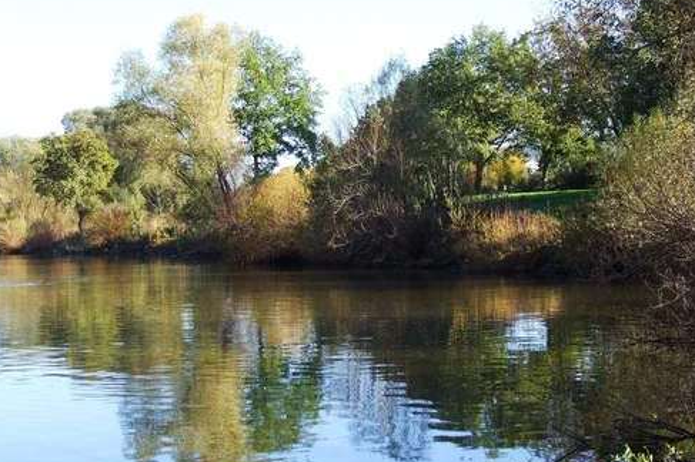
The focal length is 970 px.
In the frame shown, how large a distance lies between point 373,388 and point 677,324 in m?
6.88

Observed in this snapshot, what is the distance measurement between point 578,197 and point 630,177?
17.7 meters

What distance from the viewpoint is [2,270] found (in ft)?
192

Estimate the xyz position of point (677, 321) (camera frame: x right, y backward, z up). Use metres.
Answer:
(3.61, -10.57, -0.99)

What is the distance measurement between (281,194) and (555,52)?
47.1 metres

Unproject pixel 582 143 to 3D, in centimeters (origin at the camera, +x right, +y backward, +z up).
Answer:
(1520, -6249, 566)

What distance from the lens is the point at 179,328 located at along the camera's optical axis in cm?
2586

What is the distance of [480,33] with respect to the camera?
6546 cm

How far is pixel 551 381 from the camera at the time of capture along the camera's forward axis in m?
16.3

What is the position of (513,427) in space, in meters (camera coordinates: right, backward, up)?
(2.25, -13.15, -2.67)

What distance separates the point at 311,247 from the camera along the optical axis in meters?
54.3

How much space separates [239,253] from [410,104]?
1720cm

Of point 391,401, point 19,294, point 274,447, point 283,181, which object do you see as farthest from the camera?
point 283,181

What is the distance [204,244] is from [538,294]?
129ft

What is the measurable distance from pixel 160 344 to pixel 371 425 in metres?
9.97

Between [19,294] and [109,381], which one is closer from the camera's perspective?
[109,381]

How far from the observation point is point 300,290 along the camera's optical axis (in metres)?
38.1

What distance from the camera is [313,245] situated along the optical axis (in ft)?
177

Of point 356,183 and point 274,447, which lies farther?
point 356,183

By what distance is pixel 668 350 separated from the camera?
11305 mm

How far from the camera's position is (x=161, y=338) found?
77.6ft

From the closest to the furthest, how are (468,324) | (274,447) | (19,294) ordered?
1. (274,447)
2. (468,324)
3. (19,294)

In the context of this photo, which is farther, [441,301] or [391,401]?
[441,301]
